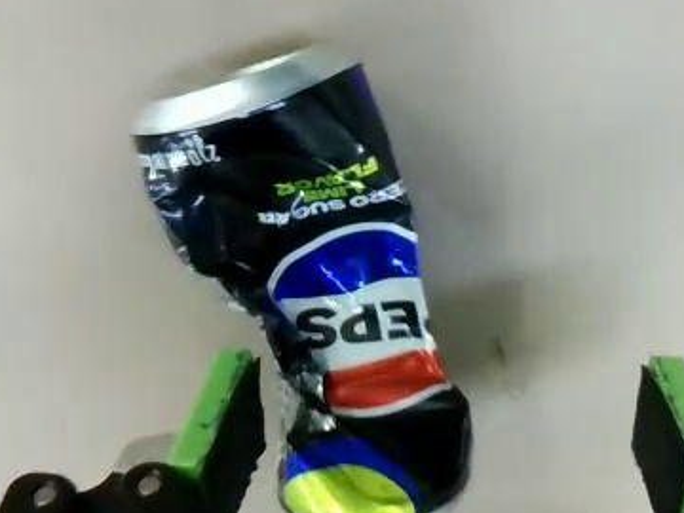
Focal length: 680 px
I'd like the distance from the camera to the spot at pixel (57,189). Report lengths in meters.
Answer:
0.179 meters
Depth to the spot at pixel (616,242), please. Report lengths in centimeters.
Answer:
17.5 centimeters
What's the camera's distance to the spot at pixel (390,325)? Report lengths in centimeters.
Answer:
13.4 centimeters
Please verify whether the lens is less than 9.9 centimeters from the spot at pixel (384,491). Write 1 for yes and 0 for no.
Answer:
0
